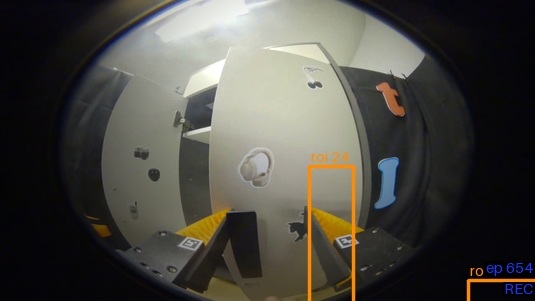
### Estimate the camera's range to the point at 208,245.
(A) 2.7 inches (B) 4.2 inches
A

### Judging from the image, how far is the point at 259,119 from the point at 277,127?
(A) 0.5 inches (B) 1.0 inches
B

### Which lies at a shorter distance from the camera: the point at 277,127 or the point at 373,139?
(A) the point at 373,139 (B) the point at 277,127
B

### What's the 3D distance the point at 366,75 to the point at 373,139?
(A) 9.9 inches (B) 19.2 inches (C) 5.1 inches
B

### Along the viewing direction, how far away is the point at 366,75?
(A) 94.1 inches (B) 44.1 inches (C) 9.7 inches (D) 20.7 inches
D

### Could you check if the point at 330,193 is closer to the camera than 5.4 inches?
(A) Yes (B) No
B

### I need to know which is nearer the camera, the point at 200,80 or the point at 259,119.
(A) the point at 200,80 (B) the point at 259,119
B

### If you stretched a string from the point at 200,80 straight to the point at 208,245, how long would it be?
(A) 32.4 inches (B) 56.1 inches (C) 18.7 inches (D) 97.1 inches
C

